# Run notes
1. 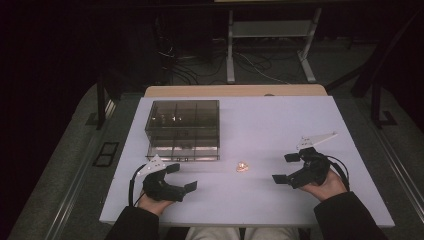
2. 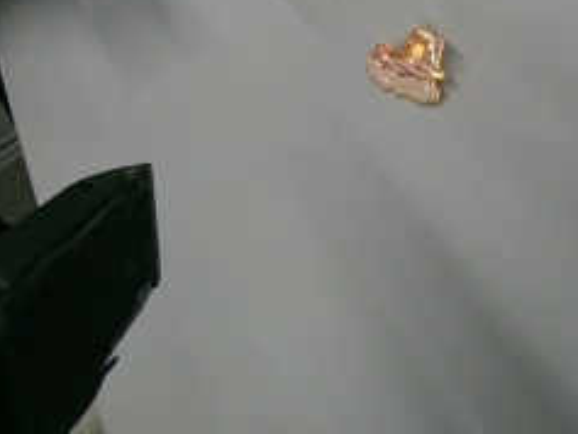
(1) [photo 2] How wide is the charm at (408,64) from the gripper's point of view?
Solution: Best guess: 1.3 inches.
